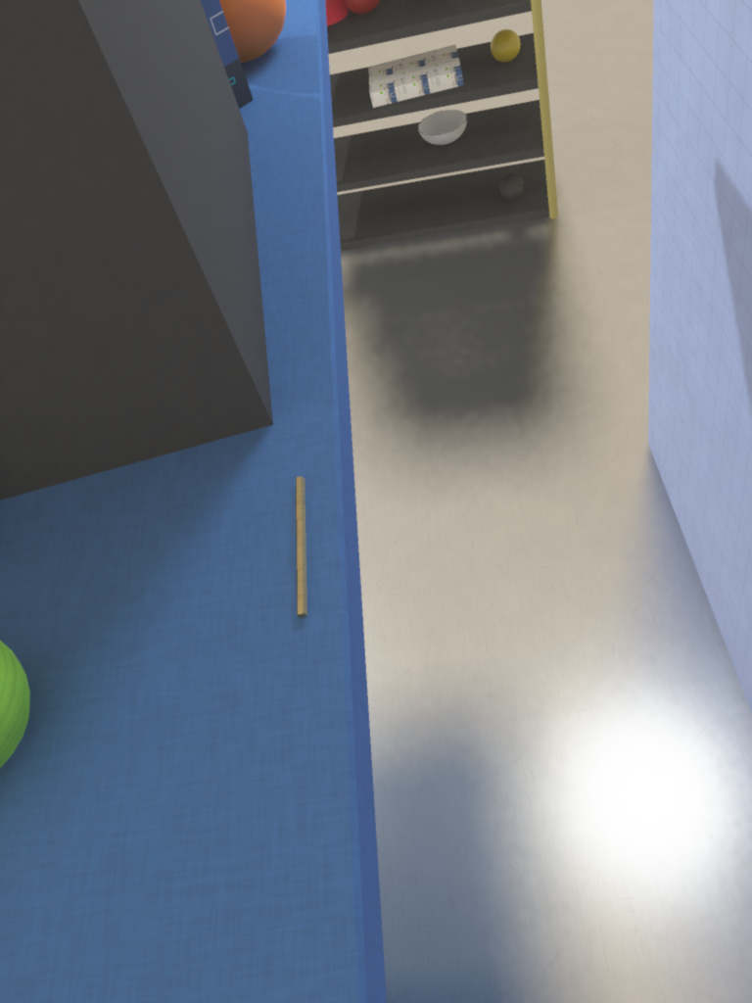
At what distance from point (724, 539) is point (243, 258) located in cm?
88.9

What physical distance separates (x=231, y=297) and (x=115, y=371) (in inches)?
2.35

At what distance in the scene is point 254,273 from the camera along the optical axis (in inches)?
17.73

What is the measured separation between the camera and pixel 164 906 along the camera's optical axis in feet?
0.853

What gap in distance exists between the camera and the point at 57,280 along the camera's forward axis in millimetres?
320

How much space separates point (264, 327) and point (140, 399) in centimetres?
9.5

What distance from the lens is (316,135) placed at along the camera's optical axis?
0.561m

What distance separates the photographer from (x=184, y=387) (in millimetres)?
366

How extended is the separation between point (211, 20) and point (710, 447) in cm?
79.9

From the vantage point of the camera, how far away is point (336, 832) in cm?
26.2

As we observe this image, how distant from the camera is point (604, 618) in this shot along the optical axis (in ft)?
4.284

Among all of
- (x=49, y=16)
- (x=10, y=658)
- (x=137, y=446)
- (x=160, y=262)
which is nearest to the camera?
(x=49, y=16)

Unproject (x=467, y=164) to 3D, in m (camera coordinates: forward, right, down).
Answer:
(1.922, 0.207, -0.762)

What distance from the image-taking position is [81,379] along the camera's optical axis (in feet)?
1.166

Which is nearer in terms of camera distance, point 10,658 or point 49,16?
point 49,16

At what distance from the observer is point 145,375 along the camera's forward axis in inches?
14.12

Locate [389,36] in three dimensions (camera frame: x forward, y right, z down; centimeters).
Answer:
(172.5, 2.7, -94.2)

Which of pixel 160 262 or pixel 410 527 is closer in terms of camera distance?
pixel 160 262

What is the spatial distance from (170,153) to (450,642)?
3.592ft

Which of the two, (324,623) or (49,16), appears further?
(324,623)

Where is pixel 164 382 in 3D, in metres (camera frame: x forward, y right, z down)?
(0.363, -0.090, -0.051)

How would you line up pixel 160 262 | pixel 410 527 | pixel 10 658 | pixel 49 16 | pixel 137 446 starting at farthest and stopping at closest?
1. pixel 410 527
2. pixel 137 446
3. pixel 160 262
4. pixel 10 658
5. pixel 49 16

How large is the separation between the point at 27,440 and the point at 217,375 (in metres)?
0.091
